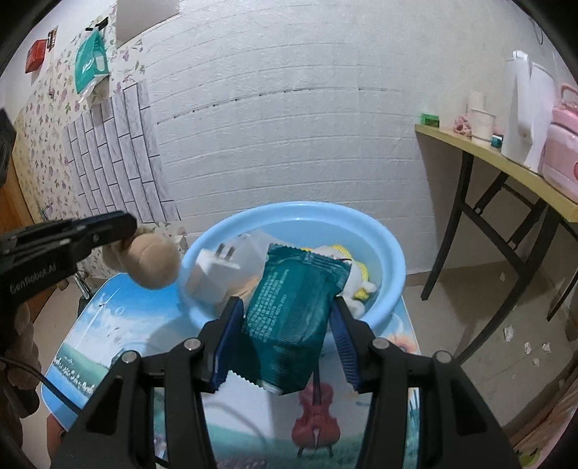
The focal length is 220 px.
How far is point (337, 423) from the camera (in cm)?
15.5
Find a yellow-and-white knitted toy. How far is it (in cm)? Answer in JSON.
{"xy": [356, 272], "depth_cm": 23.7}
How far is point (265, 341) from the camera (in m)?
0.10
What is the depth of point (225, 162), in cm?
67.7
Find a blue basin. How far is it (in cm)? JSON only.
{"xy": [390, 253], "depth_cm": 22.4}
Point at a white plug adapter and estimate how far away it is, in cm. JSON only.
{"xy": [217, 269], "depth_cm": 19.0}
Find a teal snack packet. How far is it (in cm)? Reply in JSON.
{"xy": [293, 310], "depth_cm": 10.1}
